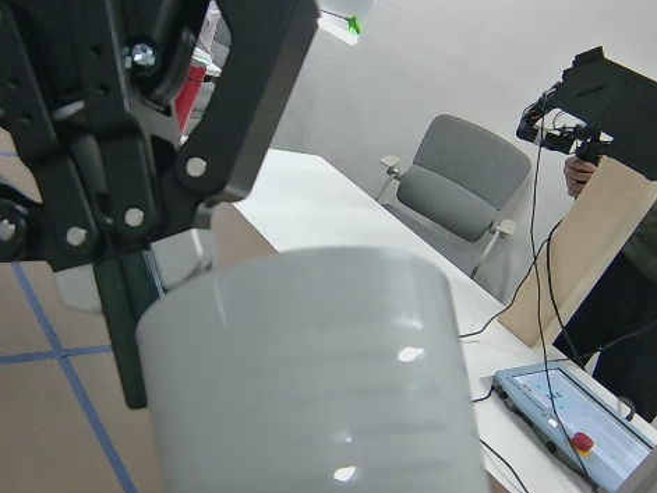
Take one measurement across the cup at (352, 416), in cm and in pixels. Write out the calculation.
Real size ≈ 7.1 cm
Endpoints: (159, 453), (469, 395)
Apparent size = √((469 - 159)² + (453 - 395)²) = 315 px
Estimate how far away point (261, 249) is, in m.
0.966
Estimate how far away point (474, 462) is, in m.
0.141
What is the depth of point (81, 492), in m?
0.492
